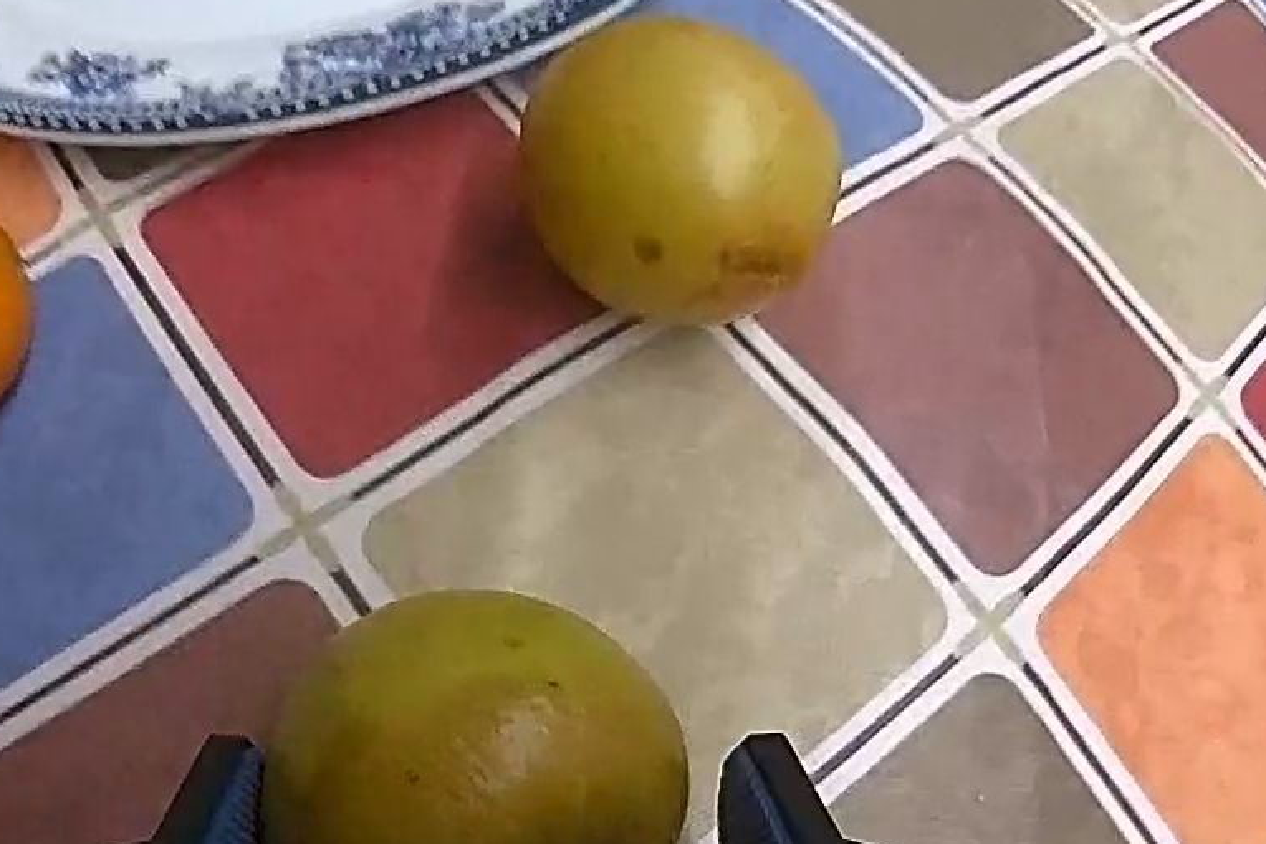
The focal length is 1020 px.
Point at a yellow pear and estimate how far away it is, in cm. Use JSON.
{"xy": [680, 167], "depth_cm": 13.1}
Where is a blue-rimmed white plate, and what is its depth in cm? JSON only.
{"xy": [85, 90], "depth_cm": 17.4}
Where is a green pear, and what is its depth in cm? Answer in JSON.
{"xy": [477, 796], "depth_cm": 9.6}
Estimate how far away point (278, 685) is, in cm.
14.4
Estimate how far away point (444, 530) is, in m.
0.154
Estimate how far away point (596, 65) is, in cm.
13.7
